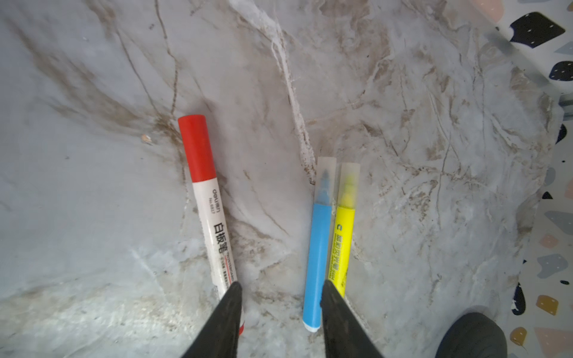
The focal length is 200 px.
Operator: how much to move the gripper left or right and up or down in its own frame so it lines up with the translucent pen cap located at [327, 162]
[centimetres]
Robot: Right by 3.4 cm; up by 2.8 cm
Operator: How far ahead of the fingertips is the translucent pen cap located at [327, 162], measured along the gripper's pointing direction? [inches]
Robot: 3.3 in
